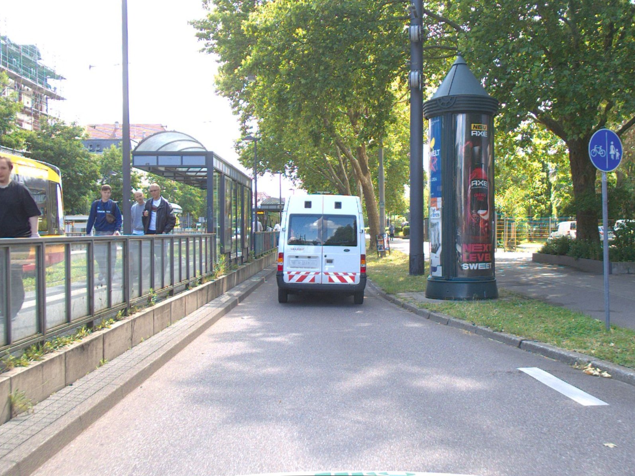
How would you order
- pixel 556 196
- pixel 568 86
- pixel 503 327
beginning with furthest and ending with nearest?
1. pixel 556 196
2. pixel 568 86
3. pixel 503 327

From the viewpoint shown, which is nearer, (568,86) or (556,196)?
(568,86)

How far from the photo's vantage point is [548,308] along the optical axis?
11752 mm

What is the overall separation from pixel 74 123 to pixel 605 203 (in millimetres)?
49691

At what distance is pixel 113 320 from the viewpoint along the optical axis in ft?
24.9

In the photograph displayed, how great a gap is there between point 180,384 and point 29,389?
1.80 metres

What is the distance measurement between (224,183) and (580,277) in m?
10.3

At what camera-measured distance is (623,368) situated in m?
6.82

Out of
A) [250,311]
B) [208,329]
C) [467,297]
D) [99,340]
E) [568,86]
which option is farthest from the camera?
[568,86]

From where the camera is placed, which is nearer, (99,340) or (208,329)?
(99,340)

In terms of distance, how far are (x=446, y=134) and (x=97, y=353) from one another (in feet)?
32.3

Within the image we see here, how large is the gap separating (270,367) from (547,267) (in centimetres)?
1618

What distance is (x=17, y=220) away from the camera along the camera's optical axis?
742 centimetres

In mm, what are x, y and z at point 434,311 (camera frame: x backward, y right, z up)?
(-11919, 2189, -1310)

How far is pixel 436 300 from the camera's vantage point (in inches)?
554

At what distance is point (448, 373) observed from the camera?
699 centimetres

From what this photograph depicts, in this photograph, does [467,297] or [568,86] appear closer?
[467,297]

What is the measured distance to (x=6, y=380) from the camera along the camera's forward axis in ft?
15.6

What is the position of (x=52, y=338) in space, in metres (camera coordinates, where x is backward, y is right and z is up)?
(-5.72, -2.34, -0.85)

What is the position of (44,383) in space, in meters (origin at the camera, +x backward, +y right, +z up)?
(-5.18, -2.18, -1.11)

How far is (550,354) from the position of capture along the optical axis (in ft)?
26.1

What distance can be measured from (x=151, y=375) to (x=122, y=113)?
3.51 m

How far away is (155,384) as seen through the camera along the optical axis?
657 cm
